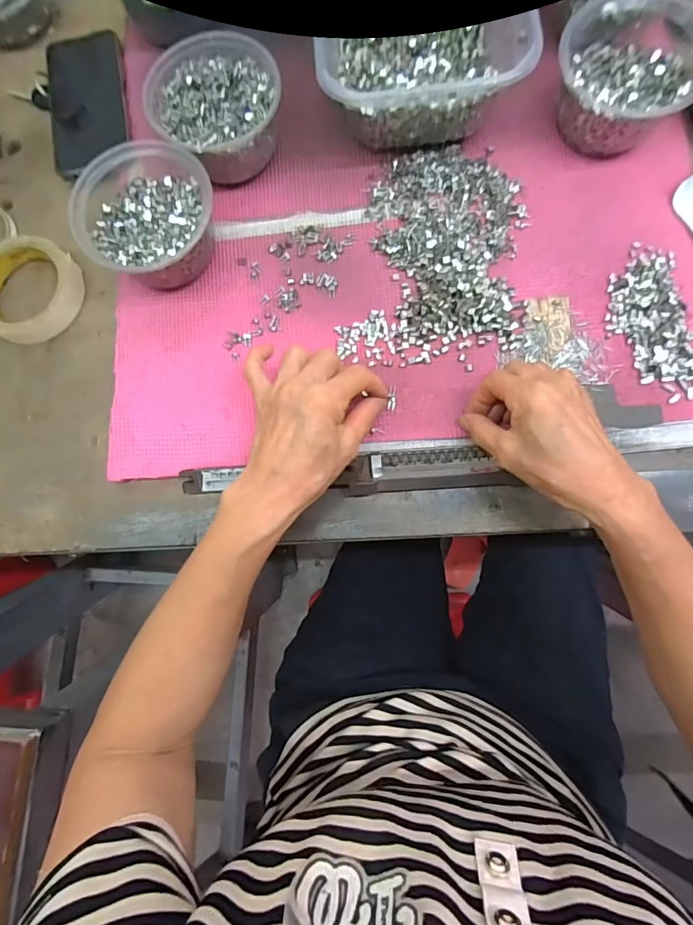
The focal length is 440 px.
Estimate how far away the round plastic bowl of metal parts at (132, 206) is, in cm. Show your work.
Edge pixels: (152, 140), (153, 289)
Physical size: about 13.0 cm
Size in pixels = sqrt((153 - 152)^2 + (289 - 140)^2) = 149 px
Depth = focal length * physical size / size in pixels = 440 * 13.0 / 149 = 38.4 cm
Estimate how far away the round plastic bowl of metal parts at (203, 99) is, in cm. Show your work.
Edge pixels: (217, 30), (218, 185)
Physical size: about 14.0 cm
Size in pixels = sqrt((218 - 217)^2 + (185 - 30)^2) = 155 px
Depth = focal length * physical size / size in pixels = 440 * 14.0 / 155 = 39.7 cm
